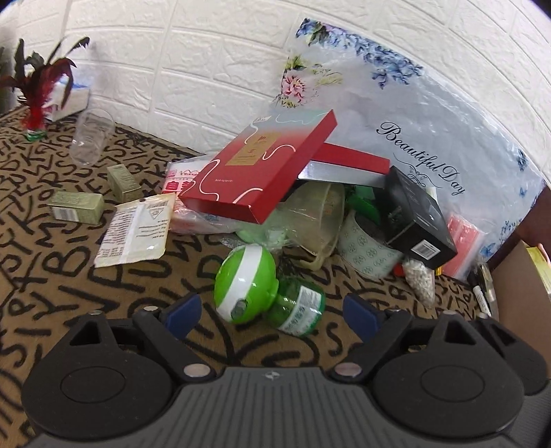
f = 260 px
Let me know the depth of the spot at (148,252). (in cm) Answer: 18.7 centimetres.
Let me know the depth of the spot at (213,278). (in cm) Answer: 22.0 centimetres.
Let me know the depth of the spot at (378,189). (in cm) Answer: 29.9 centimetres.
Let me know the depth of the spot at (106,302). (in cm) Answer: 16.6 centimetres.
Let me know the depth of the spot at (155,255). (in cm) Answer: 18.5 centimetres.
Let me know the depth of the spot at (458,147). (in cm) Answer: 28.5 centimetres.
